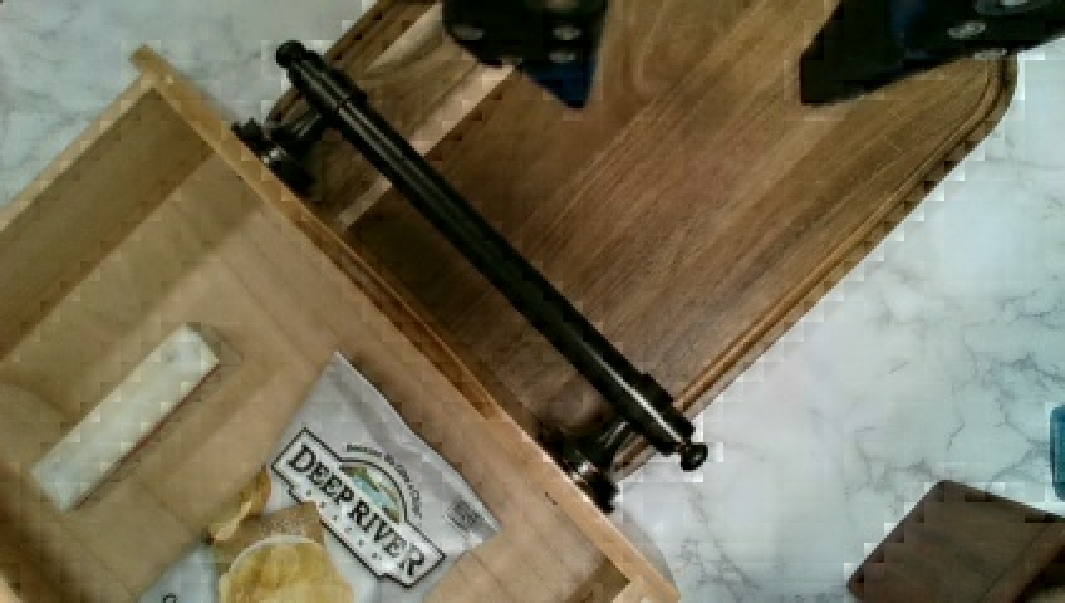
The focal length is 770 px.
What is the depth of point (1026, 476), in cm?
44.3
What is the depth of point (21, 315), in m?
0.43
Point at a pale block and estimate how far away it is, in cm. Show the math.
Position in the image: (126, 415)
Endpoints: (46, 494), (207, 339)
Size in the image = sqrt((207 - 46)^2 + (494 - 339)^2) = 223 px
True size: about 11.4 cm
Distance from the camera = focal length * true size / size in the image = 770 * 11.4 / 223 = 39.4 cm
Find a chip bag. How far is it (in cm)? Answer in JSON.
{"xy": [340, 501], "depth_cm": 40.3}
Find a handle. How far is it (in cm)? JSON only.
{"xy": [486, 257], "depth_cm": 38.8}
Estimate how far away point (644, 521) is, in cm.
45.4
